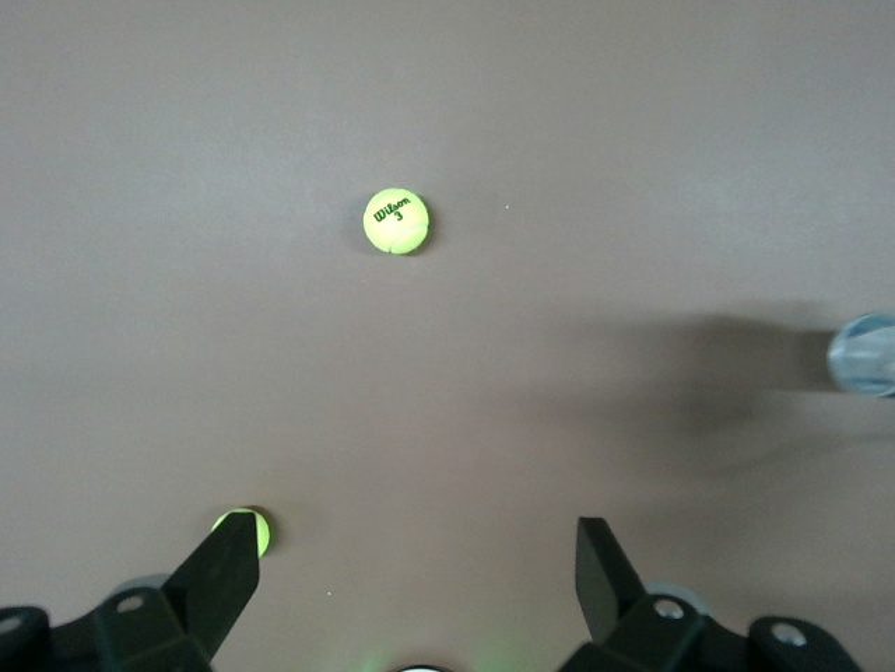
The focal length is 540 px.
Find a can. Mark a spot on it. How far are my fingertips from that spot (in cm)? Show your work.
Where the fingertips would meet: at (417, 547), depth: about 16.4 cm
Can: at (864, 354), depth: about 55.8 cm
Ahead = object depth - fingertip depth = 55.8 - 16.4 = 39.4 cm
Right of the fingertips: about 43.9 cm
Down from the fingertips: about -4.9 cm
Distance = sqrt(ahead^2 + right^2 + down^2) = sqrt(39.4^2 + 43.9^2 + (-4.9)^2) = 59.2 cm
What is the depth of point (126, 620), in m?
0.099
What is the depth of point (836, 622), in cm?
68.8
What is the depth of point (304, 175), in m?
0.612
